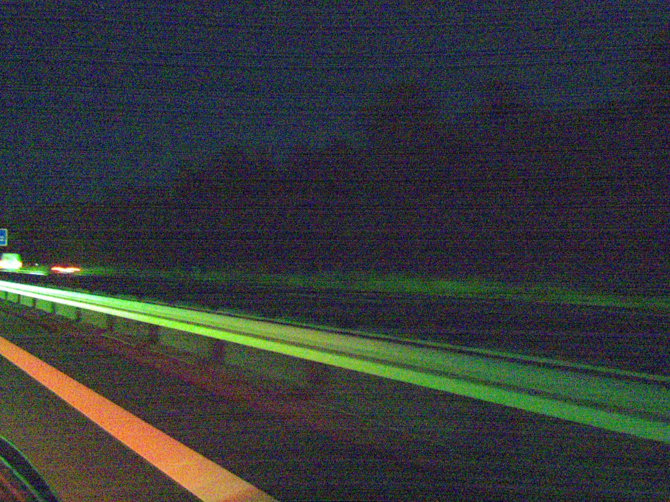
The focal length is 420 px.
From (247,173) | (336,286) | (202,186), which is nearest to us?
(336,286)

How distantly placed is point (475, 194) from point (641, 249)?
9.56 m

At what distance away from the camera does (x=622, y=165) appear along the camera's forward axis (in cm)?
2152

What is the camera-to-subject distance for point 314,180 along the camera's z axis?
154ft

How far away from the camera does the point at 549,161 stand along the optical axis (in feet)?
83.6

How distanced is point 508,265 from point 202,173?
146 feet

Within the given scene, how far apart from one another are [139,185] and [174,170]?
17.2 metres

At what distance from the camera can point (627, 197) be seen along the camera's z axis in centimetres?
2151

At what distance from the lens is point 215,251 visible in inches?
1927

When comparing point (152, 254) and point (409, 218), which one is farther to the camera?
point (152, 254)

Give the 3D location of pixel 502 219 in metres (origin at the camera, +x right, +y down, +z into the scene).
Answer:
(10.53, -1.90, 25.99)

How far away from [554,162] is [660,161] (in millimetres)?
5957

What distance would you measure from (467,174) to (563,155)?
6362 mm

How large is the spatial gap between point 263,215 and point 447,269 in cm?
2212

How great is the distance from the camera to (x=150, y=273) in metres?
50.3

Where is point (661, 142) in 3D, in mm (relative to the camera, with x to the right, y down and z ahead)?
(17142, -5556, 21487)

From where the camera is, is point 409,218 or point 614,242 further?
point 409,218

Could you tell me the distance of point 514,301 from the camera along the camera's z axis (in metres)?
20.5

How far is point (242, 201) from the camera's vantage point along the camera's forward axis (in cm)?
5236

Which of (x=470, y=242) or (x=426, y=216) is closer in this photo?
(x=470, y=242)

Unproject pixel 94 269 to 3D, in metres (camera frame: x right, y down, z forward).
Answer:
(-36.16, 2.72, 63.86)

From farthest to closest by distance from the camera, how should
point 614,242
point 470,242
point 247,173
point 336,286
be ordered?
point 247,173, point 336,286, point 470,242, point 614,242

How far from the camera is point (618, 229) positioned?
22419mm
